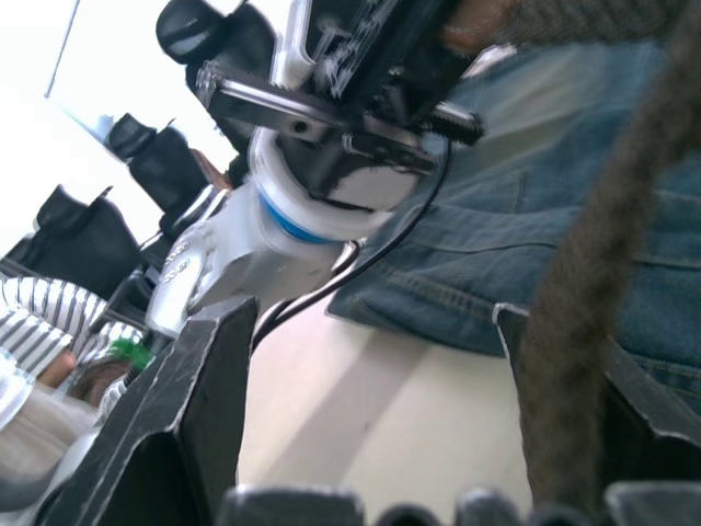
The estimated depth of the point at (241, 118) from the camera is 12.3 centimetres.
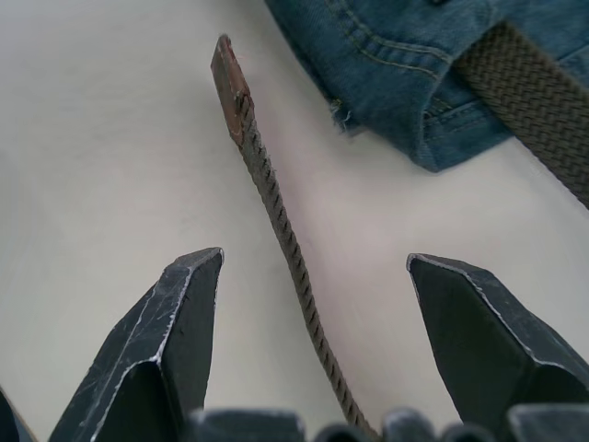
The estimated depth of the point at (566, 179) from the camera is 16.7 centimetres.
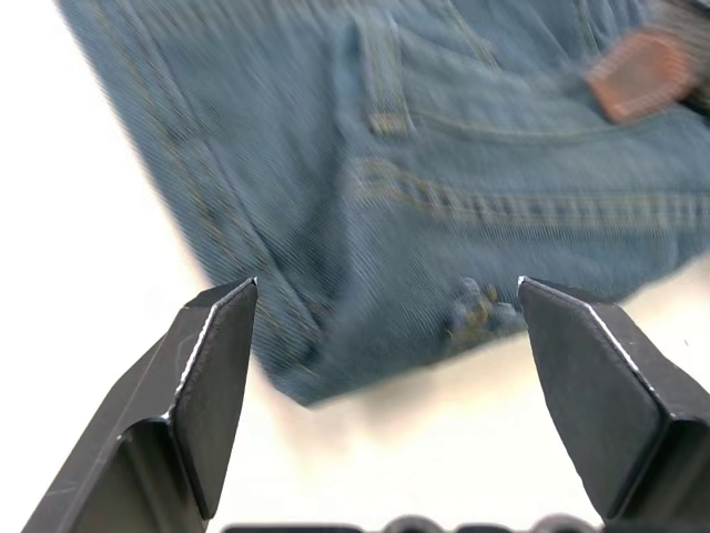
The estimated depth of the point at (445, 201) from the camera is 13.8 centimetres.
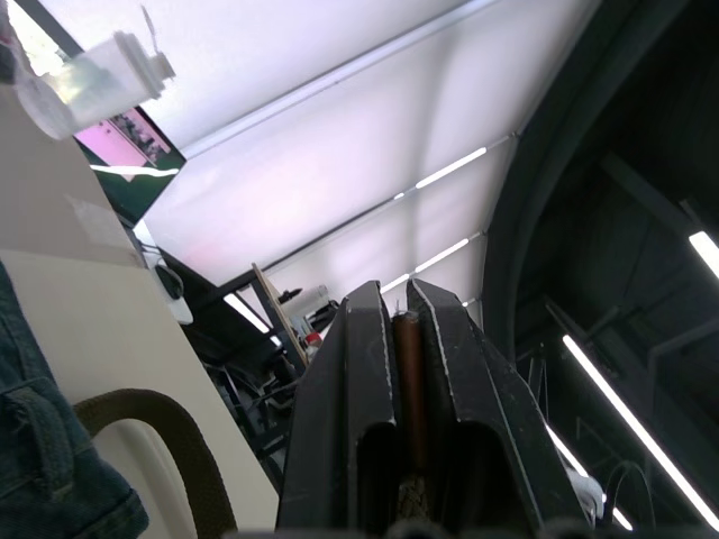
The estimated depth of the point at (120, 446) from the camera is 30.3 centimetres.
